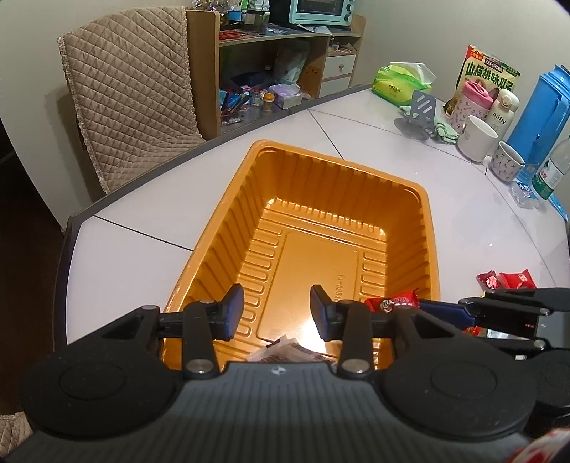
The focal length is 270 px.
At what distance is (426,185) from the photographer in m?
0.404

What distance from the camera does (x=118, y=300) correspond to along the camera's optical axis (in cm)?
23.5

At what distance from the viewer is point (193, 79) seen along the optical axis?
0.832m

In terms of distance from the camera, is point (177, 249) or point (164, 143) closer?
point (177, 249)

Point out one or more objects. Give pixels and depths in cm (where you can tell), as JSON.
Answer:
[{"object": "water bottle", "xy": [552, 167]}, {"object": "blue jug", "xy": [537, 118]}, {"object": "quilted chair", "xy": [131, 82], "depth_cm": 68.2}, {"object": "tissue pack", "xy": [398, 83], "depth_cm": 55.9}, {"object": "brown snack packet", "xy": [285, 350], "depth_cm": 20.7}, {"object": "red packet", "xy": [392, 302]}]

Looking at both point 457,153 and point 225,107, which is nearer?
point 457,153

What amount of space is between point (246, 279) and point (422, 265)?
177 millimetres

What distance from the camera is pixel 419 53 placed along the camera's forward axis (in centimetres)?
96.0

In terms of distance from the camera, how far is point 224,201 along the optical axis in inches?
9.47

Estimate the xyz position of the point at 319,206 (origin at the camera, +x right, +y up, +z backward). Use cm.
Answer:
(5.1, 2.4, -33.0)

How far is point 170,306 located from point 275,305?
0.110 meters

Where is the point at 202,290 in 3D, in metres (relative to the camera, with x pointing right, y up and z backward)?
(-0.061, -0.052, -0.204)

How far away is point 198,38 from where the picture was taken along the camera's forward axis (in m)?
0.683

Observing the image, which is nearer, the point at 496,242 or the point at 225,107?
the point at 496,242

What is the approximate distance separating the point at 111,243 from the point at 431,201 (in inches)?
18.30

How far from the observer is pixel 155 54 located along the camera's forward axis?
67.6 cm

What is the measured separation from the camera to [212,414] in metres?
0.044

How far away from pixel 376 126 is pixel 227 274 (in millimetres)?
443
